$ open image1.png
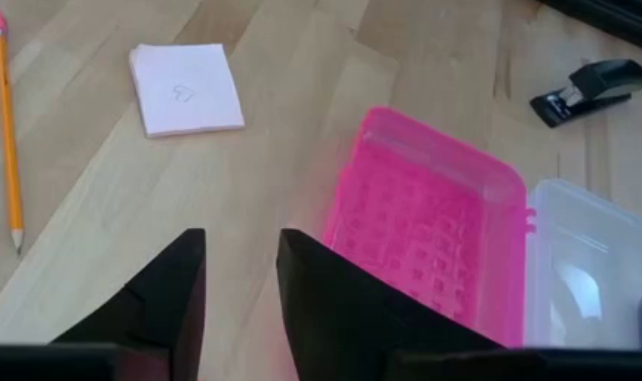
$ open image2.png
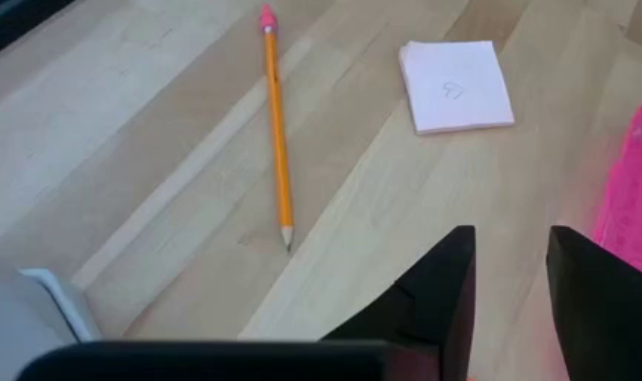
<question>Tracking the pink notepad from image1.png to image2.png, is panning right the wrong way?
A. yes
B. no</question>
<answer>B</answer>
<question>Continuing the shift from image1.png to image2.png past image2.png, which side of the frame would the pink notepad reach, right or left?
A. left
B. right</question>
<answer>B</answer>
